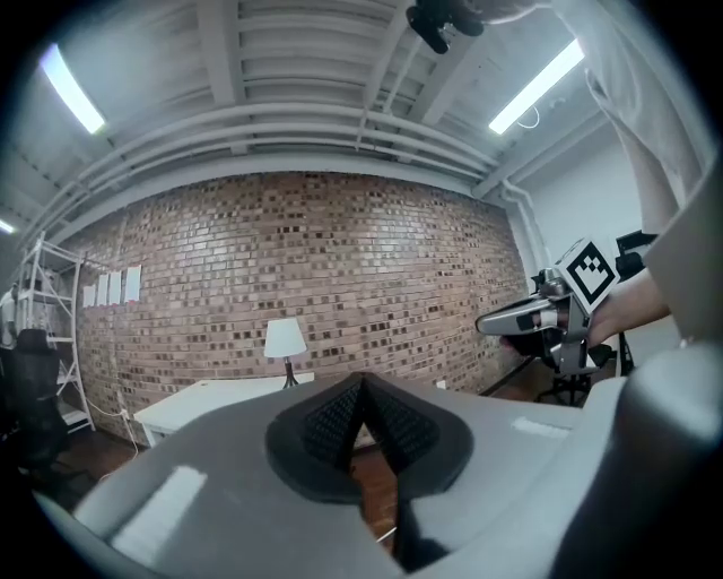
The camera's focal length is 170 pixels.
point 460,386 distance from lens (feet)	4.4
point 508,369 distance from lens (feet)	5.1
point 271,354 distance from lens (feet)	2.4
